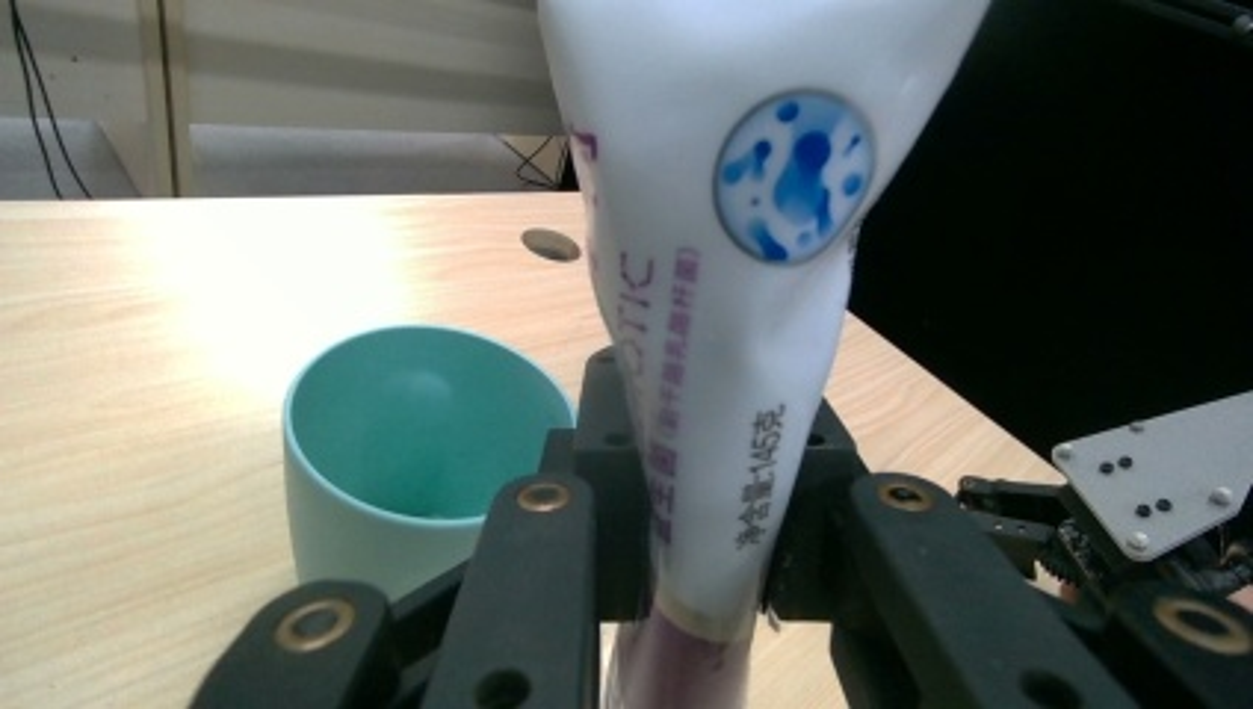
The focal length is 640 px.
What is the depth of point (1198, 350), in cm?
91.6
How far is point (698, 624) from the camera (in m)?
0.080
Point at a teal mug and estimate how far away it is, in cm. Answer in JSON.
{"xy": [424, 409], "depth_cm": 24.4}
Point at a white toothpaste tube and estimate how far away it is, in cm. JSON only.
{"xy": [746, 104], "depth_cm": 4.9}
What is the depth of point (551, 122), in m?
1.875
